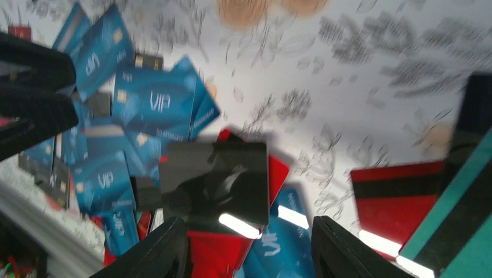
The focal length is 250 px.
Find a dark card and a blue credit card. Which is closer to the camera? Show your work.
Dark card: at (212, 173), depth ≈ 17.2 cm
Blue credit card: at (100, 173), depth ≈ 23.6 cm
Comparison: 17.2 < 23.6
Closer: dark card
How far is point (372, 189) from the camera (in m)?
0.136
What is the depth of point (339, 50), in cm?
13.5
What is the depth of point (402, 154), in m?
0.128
